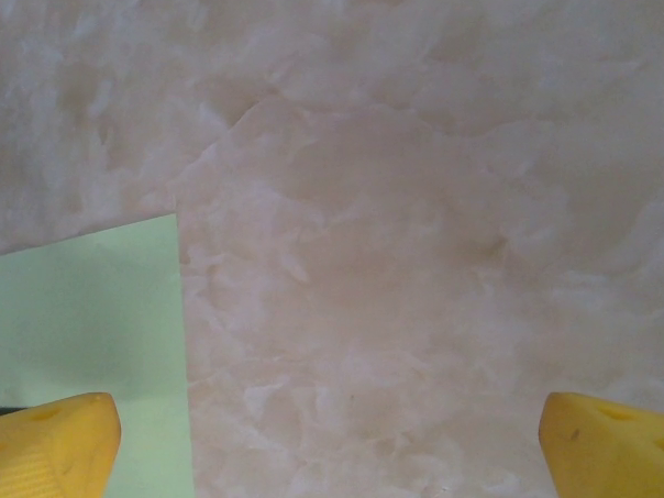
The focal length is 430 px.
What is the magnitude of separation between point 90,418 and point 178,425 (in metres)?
0.15

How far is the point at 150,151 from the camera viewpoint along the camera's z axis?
246 mm

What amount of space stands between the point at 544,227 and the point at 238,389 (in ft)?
0.50

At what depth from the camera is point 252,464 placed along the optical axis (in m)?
0.20

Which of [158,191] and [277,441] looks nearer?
[277,441]

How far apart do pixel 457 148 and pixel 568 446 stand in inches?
4.83

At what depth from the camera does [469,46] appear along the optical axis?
179mm

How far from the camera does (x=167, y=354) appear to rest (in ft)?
0.75

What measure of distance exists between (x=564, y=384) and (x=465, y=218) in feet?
0.23

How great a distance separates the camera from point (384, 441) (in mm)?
178

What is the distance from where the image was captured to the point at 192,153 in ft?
0.77

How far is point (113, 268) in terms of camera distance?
0.25m

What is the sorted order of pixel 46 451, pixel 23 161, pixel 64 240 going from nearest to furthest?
pixel 46 451 < pixel 64 240 < pixel 23 161

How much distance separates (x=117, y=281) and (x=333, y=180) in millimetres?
143

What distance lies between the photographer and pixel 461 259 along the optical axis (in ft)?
0.57

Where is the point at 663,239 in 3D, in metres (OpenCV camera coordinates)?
(0.113, -0.003, 0.147)

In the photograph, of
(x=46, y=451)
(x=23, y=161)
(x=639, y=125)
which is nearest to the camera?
(x=46, y=451)

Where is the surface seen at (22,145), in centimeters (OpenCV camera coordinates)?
(-21.5, -7.2, 29.5)

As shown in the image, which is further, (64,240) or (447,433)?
(64,240)

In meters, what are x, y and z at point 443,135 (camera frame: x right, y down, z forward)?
(0.046, -0.047, 0.180)

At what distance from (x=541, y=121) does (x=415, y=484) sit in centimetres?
15.1

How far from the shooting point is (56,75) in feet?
0.94

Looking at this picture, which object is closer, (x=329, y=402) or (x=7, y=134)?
(x=329, y=402)
